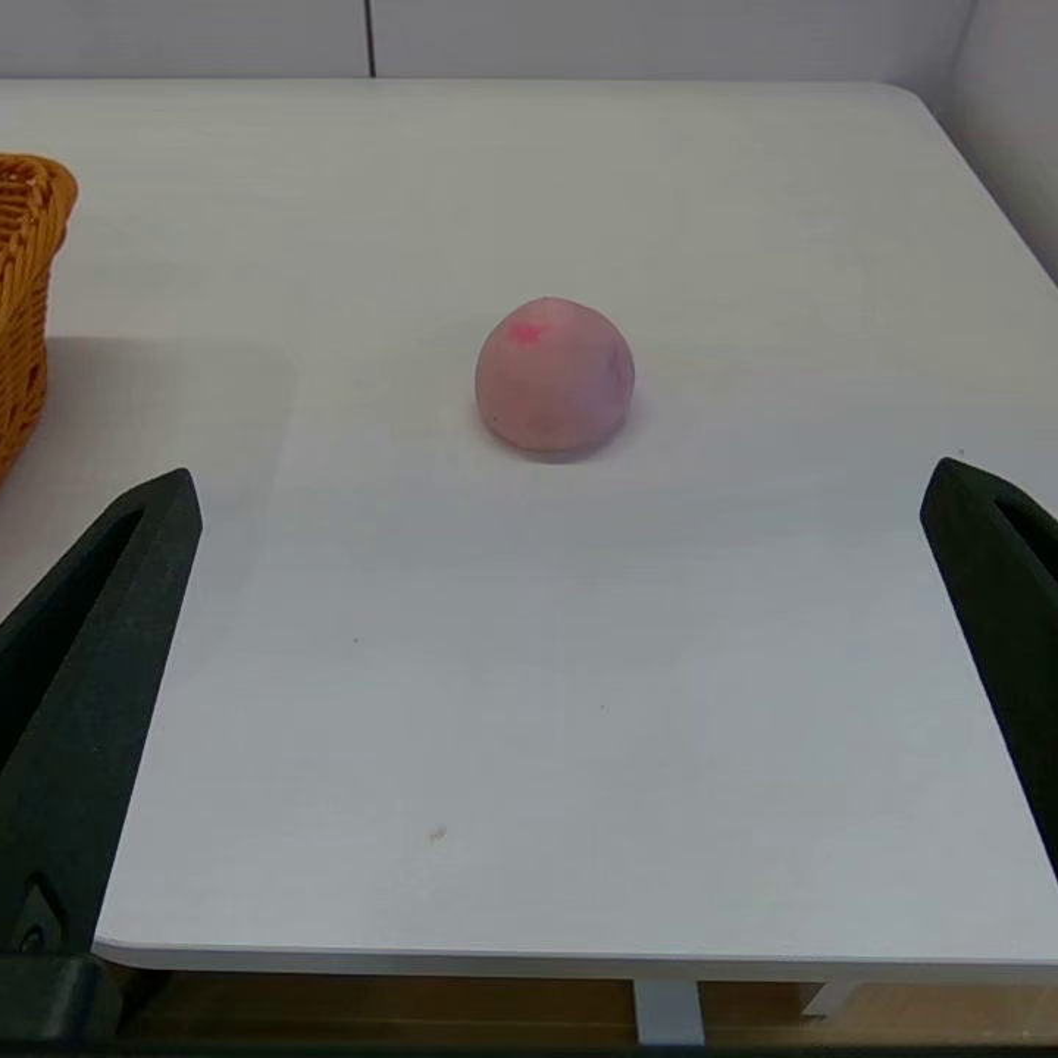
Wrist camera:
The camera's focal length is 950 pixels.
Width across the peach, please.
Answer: 0.061 metres
